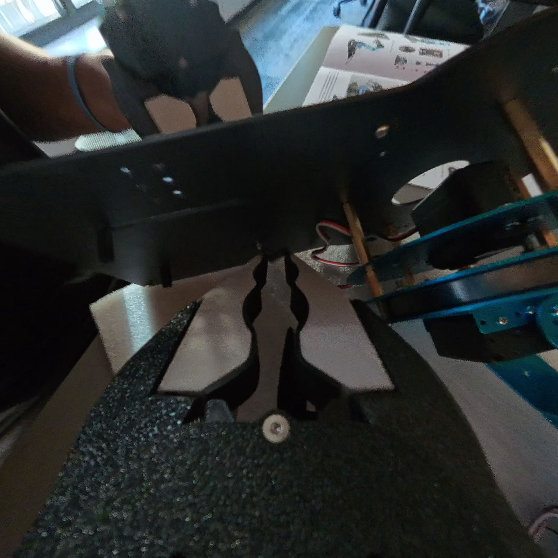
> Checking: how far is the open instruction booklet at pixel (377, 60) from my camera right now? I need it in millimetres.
351 mm
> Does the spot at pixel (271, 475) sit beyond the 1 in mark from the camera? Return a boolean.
true
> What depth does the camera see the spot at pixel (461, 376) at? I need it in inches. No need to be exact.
6 in
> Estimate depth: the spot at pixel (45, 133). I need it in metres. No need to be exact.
0.27 m
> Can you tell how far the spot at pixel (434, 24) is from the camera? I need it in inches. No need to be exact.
37 in
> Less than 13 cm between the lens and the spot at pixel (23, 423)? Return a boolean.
false
